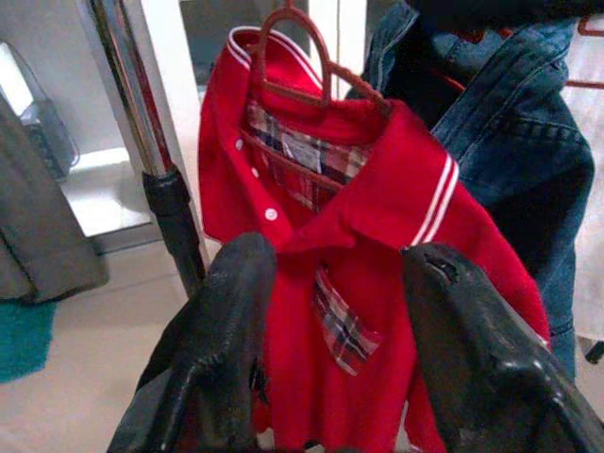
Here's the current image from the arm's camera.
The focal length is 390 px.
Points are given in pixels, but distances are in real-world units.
Prompt: Based on this photo, what's the distance between pixel <460, 436> and pixel <236, 65>? Reply in plain English.
Response: Looks like 31.8 cm.

Prompt: What's the camera depth reading for pixel <207, 357>? Reply in plain English.
Response: Depth: 6.0 cm.

Prompt: Which is closest to the camera between pixel <208, 289> and pixel <461, 158>? Reply in plain English.
Response: I'd say pixel <208, 289>.

Prompt: Give the depth of pixel <303, 229> relative to the camera. Reply in plain English.
Response: I'd say 30.7 cm.

Prompt: i need the depth for pixel <460, 436>
Reply in plain English.
Response: I'd say 6.8 cm.

Prompt: how far is it pixel <303, 229> to pixel <207, 357>
Reply in plain English.
Response: About 24.8 cm, straight-line.

Prompt: Is pixel <295, 409> located more distant from the camera compared to pixel <236, 65>? (yes/no)
Response: yes

